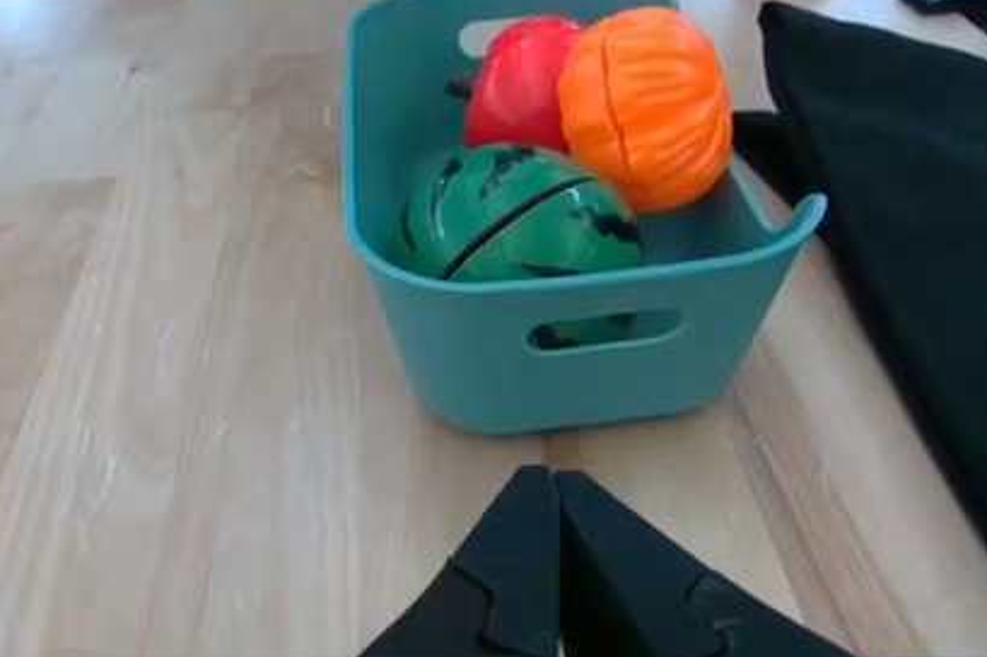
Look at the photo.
1. Width across the orange ball at (640, 80), please.
[A] 4.1 cm
[B] 2.3 cm
[C] 1.3 cm
[D] 0.7 cm
A
2. From where the camera stands, is the red fruit at (512, 112) or the orange ball at (640, 80) closer?
[A] the orange ball
[B] the red fruit
A
